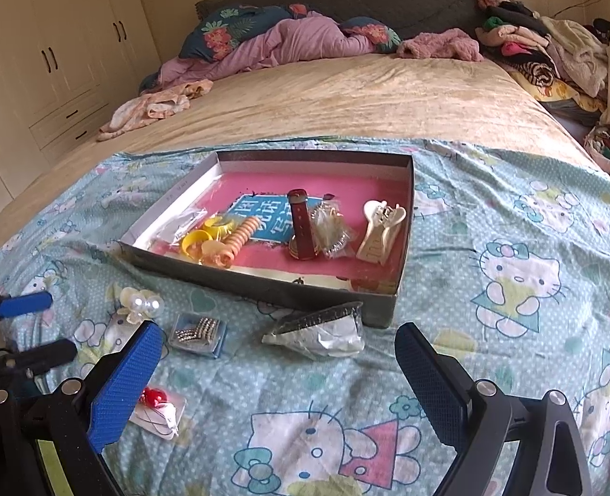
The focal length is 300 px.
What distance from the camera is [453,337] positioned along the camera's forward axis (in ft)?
0.651

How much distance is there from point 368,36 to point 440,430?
62.89 inches

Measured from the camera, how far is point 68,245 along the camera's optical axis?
365 millimetres

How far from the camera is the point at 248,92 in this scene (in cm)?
92.0

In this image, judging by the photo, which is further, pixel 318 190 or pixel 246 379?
pixel 318 190

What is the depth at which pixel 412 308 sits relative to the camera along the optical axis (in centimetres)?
22.9

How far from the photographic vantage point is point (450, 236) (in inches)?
10.87

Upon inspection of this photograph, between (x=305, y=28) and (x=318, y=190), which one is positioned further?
(x=305, y=28)

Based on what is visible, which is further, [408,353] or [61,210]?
[61,210]

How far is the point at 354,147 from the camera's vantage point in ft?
1.460

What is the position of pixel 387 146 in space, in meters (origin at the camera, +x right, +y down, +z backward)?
(0.135, -0.161, -0.439)

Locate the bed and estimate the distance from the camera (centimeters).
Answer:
[448,88], 68.4 centimeters

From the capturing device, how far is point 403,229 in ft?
0.942

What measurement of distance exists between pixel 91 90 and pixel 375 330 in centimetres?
270.3

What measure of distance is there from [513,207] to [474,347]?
20.9 cm

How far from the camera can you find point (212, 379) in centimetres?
21.0

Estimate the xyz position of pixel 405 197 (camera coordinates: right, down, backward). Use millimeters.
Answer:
(122, -60, -337)

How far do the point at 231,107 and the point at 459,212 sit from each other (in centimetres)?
72.6

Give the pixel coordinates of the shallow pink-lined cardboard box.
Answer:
(404,217)
